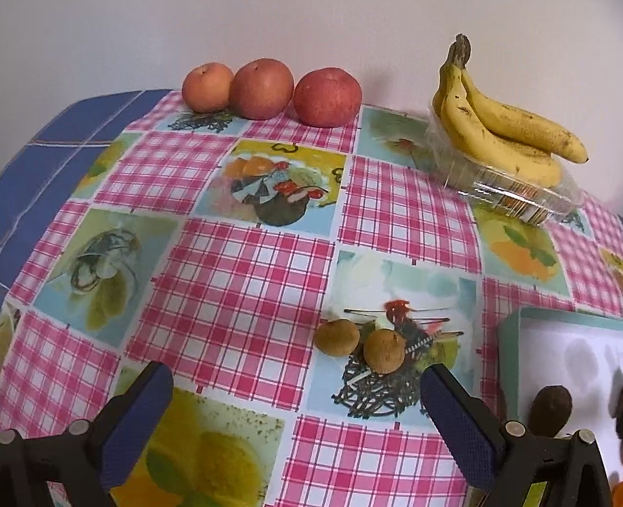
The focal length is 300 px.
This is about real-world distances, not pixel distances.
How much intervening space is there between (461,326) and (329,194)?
15.4 cm

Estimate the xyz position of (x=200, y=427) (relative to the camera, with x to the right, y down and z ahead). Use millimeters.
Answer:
(-66, 104, 148)

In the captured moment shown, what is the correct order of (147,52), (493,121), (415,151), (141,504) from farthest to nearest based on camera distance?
(147,52) → (415,151) → (493,121) → (141,504)

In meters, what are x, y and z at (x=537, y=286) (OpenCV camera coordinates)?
(0.208, 0.025, 0.216)

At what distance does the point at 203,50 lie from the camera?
1.159ft

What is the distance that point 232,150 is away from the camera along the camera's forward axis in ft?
0.96

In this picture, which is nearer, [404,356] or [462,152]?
[404,356]

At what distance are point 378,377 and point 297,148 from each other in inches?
9.15

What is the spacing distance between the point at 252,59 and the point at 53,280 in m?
0.38

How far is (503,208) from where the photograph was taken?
265 mm

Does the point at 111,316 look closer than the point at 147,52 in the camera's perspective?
Yes

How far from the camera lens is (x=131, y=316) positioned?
0.606ft

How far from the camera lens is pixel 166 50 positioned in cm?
35.3

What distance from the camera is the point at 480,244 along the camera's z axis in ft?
0.78

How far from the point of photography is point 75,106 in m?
0.41

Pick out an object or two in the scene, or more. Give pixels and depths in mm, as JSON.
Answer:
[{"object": "tray", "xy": [510, 335], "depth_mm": 168}]

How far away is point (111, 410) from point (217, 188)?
0.22 metres

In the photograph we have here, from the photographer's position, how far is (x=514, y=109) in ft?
0.76
